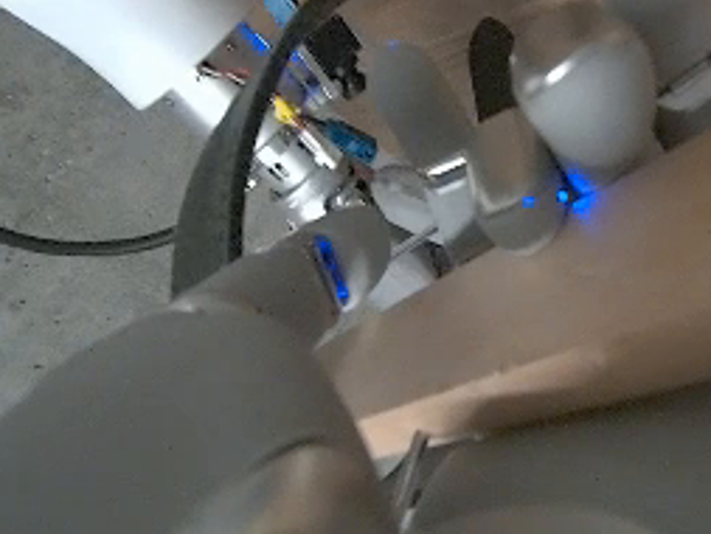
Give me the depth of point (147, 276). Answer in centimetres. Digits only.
79.9

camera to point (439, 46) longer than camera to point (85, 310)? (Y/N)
N

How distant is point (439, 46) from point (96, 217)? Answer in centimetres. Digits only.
41.6

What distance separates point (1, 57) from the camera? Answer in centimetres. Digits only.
73.6

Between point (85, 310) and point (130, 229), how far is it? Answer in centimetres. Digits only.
8.9

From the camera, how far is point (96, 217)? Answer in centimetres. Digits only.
77.6

